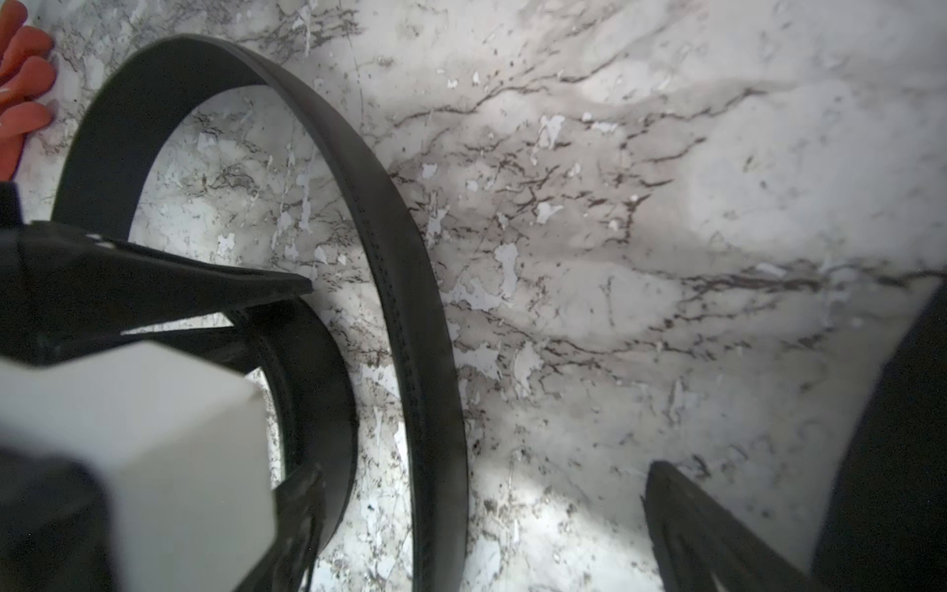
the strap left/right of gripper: Left
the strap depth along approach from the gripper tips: 13.6 centimeters
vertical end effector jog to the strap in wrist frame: 10.8 centimeters up
